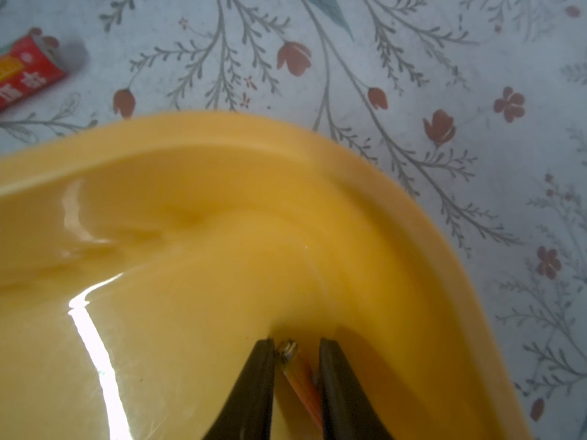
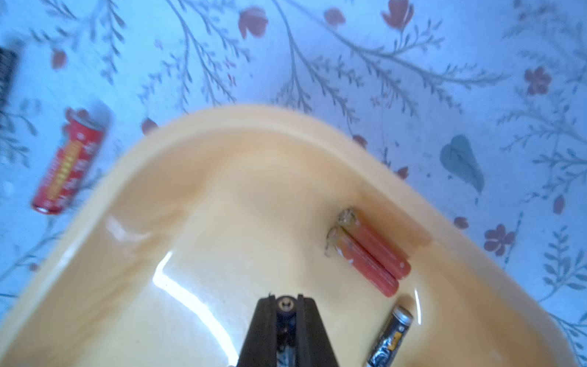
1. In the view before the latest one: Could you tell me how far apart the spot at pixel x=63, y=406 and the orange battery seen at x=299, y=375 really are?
8.9 centimeters
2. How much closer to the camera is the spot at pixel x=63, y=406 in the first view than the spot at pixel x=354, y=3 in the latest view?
3.1 centimeters
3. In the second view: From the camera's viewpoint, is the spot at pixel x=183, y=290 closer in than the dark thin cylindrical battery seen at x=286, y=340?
no
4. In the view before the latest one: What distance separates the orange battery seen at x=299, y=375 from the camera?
10.0 centimeters
